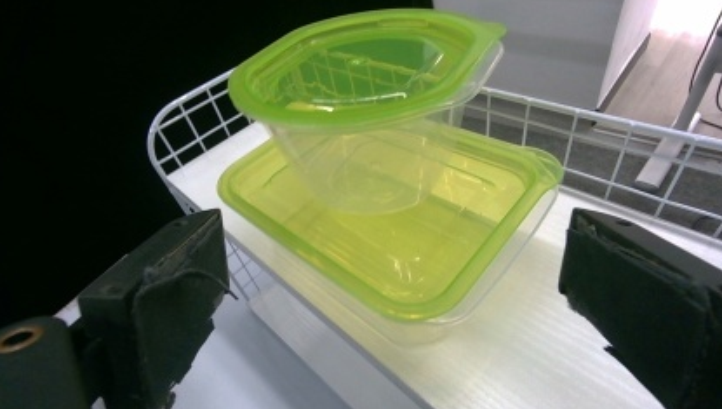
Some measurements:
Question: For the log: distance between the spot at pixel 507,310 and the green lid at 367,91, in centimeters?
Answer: That's roughly 12.8cm.

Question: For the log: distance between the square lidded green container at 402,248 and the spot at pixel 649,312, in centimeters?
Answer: That's roughly 9.8cm.

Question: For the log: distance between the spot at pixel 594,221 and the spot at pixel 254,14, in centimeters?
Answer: That's roughly 132.6cm.

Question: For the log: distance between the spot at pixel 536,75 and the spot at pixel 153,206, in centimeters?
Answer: That's roughly 154.3cm.

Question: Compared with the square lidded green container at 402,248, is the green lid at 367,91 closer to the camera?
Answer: no

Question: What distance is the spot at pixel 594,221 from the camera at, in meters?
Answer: Roughly 0.085m from the viewpoint.

